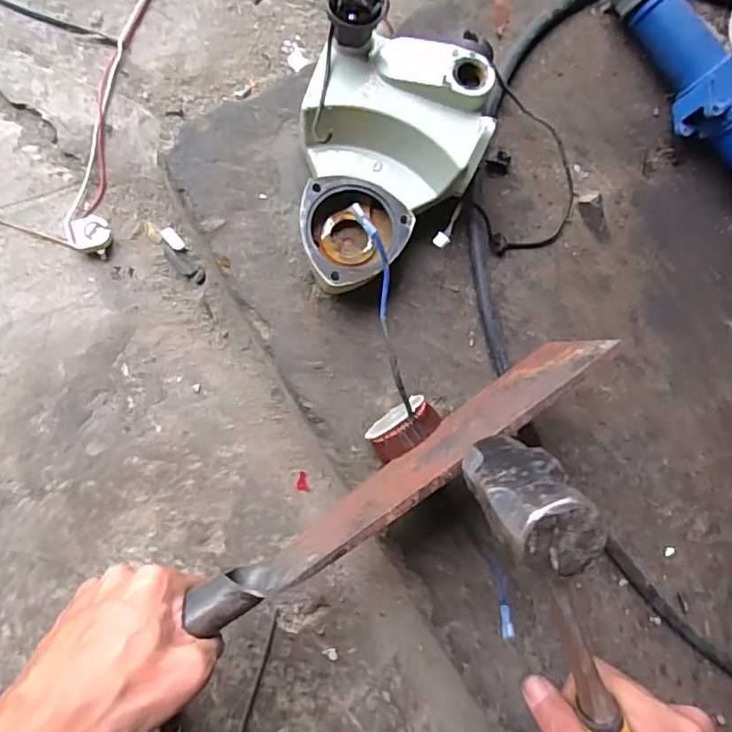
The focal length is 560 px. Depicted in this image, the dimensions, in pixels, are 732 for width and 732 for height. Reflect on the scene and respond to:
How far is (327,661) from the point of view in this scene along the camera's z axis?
1.528ft

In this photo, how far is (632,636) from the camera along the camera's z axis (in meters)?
0.47

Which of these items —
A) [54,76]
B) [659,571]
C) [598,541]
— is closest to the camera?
[598,541]

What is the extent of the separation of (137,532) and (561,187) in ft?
1.48

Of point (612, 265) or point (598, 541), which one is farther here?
point (612, 265)

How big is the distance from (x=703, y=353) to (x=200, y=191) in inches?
17.71

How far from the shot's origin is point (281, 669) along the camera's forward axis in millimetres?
459

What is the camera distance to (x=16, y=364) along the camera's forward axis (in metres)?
0.42

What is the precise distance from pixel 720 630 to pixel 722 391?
20.5 centimetres

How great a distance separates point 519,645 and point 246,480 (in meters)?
0.25

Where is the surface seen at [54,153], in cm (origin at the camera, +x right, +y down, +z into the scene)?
(-25.0, -17.0, 43.7)

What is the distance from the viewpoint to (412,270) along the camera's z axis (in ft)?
1.47

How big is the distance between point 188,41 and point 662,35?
39.6 centimetres

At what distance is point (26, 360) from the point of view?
1.390 feet

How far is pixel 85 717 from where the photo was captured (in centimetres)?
26.4

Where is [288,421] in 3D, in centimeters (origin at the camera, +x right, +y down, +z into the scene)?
(-6.5, 4.7, 46.6)

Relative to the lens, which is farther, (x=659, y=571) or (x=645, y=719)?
(x=659, y=571)

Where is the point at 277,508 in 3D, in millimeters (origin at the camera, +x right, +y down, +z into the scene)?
(-75, 120, 466)

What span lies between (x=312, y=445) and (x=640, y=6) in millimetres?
457

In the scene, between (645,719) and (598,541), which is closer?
(598,541)

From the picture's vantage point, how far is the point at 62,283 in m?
0.43

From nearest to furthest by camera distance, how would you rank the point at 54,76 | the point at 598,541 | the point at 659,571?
1. the point at 598,541
2. the point at 54,76
3. the point at 659,571

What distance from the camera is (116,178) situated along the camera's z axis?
1.463 feet
